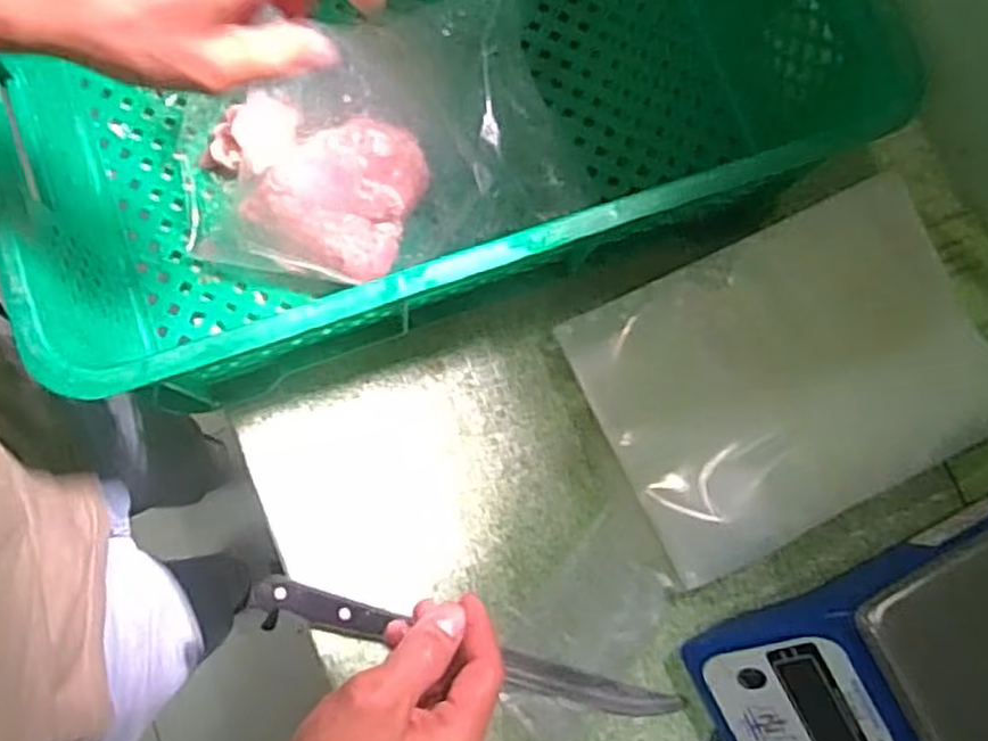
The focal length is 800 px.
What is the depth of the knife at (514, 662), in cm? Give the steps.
Edges: (250, 595), (684, 706)
Physical span across the view ≈ 30.4 cm
Span in the image = √((684 − 250)² + (706 − 595)²) = 448 px
Depth = focal length × physical span ÷ span in the image = 800 × 30.4 ÷ 448 = 54.3 cm
